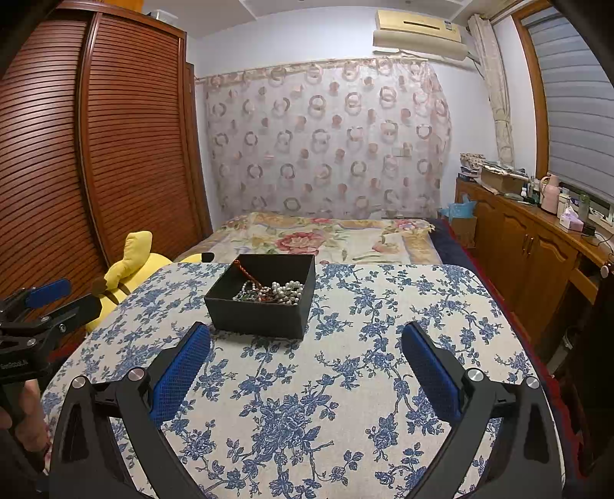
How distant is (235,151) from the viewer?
81.44 inches

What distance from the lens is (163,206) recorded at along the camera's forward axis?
1.064 m

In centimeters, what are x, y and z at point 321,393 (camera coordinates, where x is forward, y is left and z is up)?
(21.6, -1.6, -13.9)

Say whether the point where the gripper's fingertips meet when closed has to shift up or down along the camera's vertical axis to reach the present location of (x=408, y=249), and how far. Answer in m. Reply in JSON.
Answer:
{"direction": "up", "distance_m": 0.083}

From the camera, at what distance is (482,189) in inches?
55.33

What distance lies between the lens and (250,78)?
5.614 ft

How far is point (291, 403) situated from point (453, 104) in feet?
8.065

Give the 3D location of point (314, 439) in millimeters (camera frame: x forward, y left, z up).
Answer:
(169, -8, -163)

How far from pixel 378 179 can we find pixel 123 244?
6.536ft

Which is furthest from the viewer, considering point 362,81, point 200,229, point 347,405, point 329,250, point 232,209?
point 232,209

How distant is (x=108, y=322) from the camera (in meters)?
0.318

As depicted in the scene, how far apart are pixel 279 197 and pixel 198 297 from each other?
1.957m

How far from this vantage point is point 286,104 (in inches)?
71.44

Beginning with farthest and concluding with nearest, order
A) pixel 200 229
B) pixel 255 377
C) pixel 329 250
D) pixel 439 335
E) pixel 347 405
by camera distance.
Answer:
pixel 200 229
pixel 329 250
pixel 439 335
pixel 255 377
pixel 347 405

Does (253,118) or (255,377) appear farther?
(253,118)

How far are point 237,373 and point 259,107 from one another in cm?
225.3

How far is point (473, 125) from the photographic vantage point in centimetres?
154.4

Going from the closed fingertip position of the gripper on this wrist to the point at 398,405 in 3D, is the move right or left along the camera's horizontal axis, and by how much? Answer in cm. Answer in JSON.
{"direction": "right", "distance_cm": 9.1}

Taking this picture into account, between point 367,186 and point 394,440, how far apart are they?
6.956 ft

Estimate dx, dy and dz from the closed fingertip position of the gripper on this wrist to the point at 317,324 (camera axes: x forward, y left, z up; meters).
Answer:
(0.183, -0.014, -0.051)

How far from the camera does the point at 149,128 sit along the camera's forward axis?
854 mm

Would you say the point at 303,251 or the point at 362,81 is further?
the point at 362,81

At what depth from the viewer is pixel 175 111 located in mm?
1015

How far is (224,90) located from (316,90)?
904 millimetres

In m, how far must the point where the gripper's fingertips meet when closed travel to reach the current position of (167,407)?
0.086

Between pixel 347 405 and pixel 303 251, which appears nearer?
pixel 347 405

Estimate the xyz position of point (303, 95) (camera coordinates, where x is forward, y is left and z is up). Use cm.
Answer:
(175.3, 2.2, 146.9)
